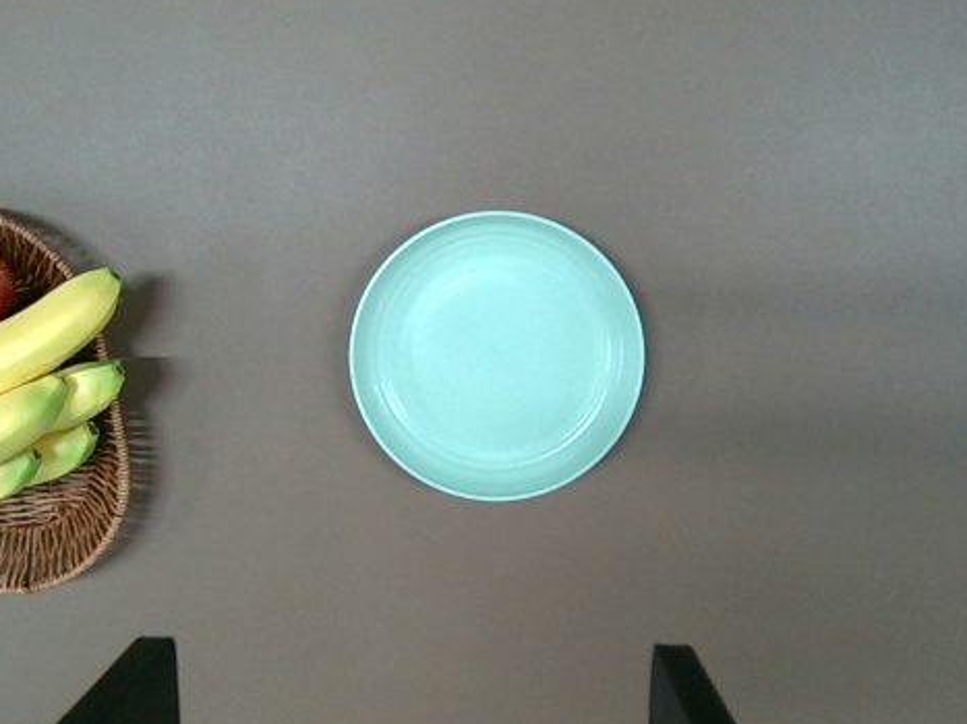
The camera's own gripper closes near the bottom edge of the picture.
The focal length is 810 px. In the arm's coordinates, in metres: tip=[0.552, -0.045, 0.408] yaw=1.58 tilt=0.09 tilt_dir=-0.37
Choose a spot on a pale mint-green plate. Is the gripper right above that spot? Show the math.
Pale mint-green plate: at (497, 332)
Spot straight below the gripper: (471, 374)
Error right in the image ≈ 0.019 m
Error up in the image ≈ 0.030 m
Image right, in the arm's axes = (cos(yaw), sin(yaw)) = (cos(1.58), sin(1.58)) = (-0.009, 1.000)
Image up, in the arm's axes = (-sin(yaw), cos(yaw)) = (-1.000, -0.009)
Move = error right × image right + error up × image up = 0.019 × (-0.009, 1.000) + 0.030 × (-1.000, -0.009) = (-0.030, 0.019) m
Goal = tip + move = (0.552, -0.045) + (-0.030, 0.019) = (0.522, -0.026) m
Length of the move = √((-0.030)² + 0.019²) = 0.036 m
Lined up (within 0.02 m)? 0.036 ≥ 0.02, so no
